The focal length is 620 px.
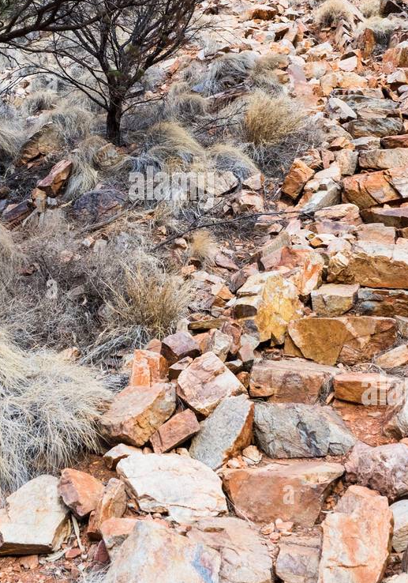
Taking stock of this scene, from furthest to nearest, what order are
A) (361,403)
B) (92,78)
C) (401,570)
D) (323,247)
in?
(92,78), (323,247), (361,403), (401,570)

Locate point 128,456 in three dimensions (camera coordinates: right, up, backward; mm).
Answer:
(-352, -752, -2956)

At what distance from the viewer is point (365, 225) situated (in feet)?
14.3

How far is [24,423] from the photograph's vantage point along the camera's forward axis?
3.12 m

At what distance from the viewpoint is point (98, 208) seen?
526 cm

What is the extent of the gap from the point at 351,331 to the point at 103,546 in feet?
5.72

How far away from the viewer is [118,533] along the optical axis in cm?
253

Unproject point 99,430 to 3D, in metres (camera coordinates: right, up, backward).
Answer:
(-0.51, -0.67, -3.13)

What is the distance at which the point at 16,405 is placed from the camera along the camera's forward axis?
3.19 meters

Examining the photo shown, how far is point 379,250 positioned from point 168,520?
2.13m

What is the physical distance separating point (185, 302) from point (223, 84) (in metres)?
3.83

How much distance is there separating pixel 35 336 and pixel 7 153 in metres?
3.46

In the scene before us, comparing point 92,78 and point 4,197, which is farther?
point 92,78

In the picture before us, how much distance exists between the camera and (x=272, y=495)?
279cm

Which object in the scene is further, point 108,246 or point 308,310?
point 108,246

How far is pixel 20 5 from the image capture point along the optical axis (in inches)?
212

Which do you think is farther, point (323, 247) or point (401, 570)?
point (323, 247)

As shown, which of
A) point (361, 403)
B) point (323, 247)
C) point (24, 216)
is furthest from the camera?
point (24, 216)

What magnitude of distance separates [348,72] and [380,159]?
7.23 ft

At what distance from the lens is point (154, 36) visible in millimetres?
6006

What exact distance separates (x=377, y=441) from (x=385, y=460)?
0.25m

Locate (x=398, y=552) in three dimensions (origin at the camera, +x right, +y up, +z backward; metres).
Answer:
(0.73, -0.97, -2.51)

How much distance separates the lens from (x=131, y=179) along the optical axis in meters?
5.58
